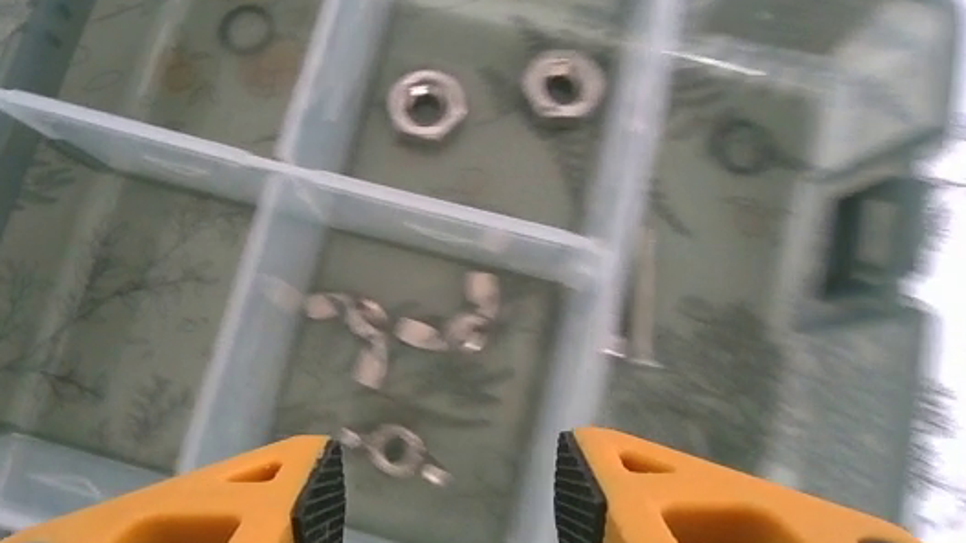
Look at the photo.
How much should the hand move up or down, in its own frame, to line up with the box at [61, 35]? Go 1.4 inches up.
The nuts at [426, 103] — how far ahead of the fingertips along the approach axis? Approximately 4.8 inches.
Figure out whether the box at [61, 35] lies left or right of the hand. Left, I think.
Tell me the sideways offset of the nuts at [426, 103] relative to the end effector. From here, 0.2 inches to the left.
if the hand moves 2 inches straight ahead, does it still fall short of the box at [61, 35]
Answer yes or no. yes
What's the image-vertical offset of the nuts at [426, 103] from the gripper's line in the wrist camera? A correction of 0.4 inches up.
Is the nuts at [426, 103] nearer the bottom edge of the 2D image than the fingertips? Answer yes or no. No.
